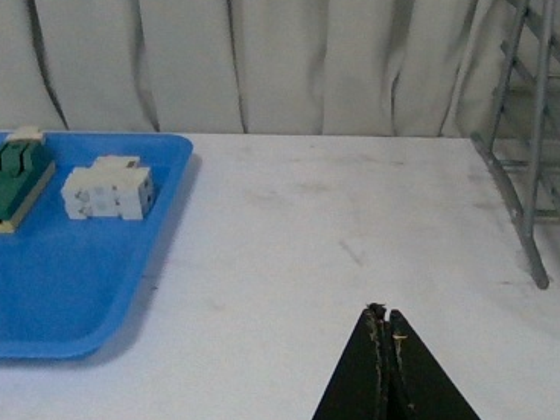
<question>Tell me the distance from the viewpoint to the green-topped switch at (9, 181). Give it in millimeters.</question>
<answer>approx. 611 mm</answer>
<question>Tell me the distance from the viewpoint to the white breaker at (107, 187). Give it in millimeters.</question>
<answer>approx. 588 mm</answer>
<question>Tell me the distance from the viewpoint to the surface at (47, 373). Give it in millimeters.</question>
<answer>approx. 449 mm</answer>
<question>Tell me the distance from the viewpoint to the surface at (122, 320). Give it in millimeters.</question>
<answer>approx. 452 mm</answer>
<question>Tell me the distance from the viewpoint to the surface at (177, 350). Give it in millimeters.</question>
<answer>approx. 465 mm</answer>
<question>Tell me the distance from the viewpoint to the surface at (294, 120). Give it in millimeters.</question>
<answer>approx. 734 mm</answer>
